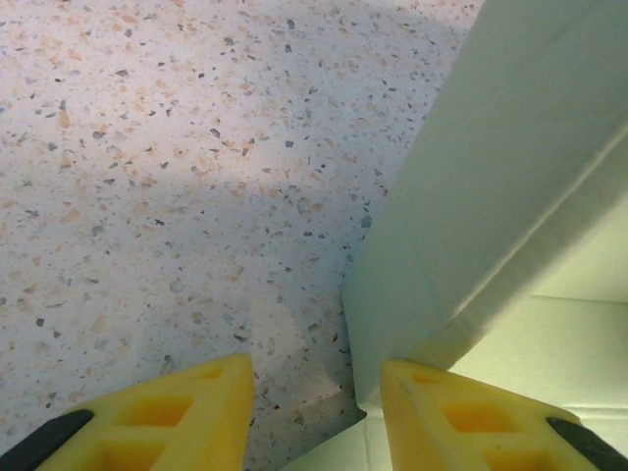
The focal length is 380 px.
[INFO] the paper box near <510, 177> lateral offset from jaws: 3.0 centimeters to the right.
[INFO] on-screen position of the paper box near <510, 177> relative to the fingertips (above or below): Above.
